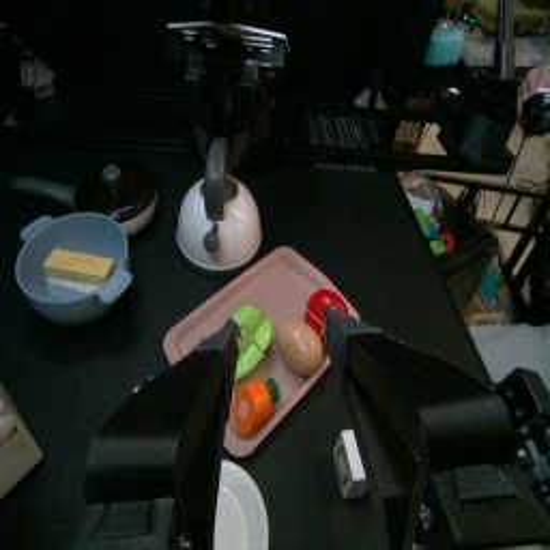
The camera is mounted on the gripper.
1. What's the range from the camera to the light blue bowl seen at [69, 269]?
Approximately 398 mm.
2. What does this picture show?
A robot gripper reaches over a dark table holding a pink tray of toy food, a white kettle, a lidded pan and a blue-grey pot with a yellow and white sponge-like block in it.
3. How far away from the viewer does the surface at [312, 488] sit?
327 mm or so.
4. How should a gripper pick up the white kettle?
Grasp it by the dark handle arching over the top and keep it upright while lifting.
